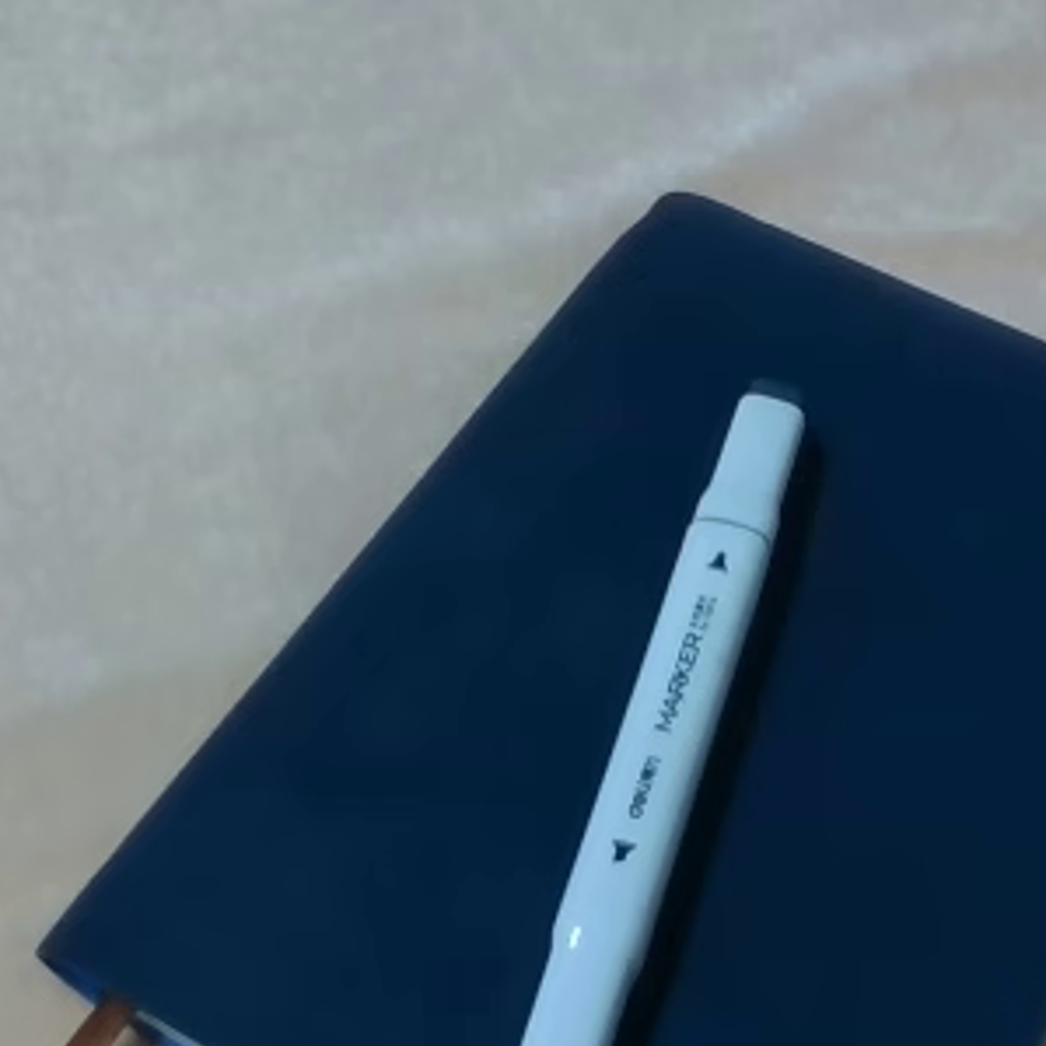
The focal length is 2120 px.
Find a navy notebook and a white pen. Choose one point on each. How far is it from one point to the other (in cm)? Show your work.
Navy notebook: at (1037, 557), depth ≈ 39.7 cm
White pen: at (610, 907), depth ≈ 34.7 cm
Difference in the image plane ≈ 10.1 cm
Depth difference = 39.7 - 34.7 = 5.0 cm
Distance = √(difference in the image plane² + depth difference²) = √(10.1² + 5.0²) = 11.3 cm
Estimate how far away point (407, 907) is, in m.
0.36
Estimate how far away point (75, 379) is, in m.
0.43
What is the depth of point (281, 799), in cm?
37.3
